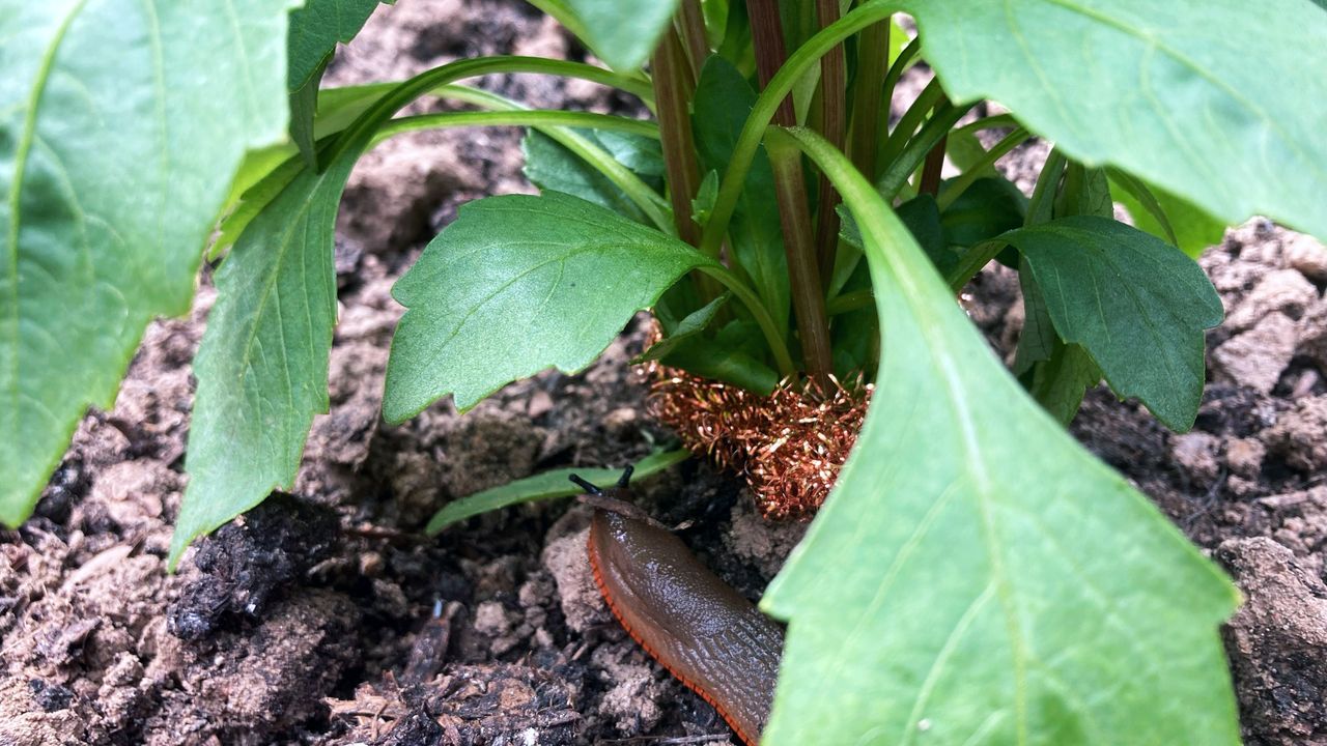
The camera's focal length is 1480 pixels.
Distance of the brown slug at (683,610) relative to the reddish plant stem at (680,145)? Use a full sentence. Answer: The distance of the reddish plant stem at (680,145) from the brown slug at (683,610) is about 13.0 cm.
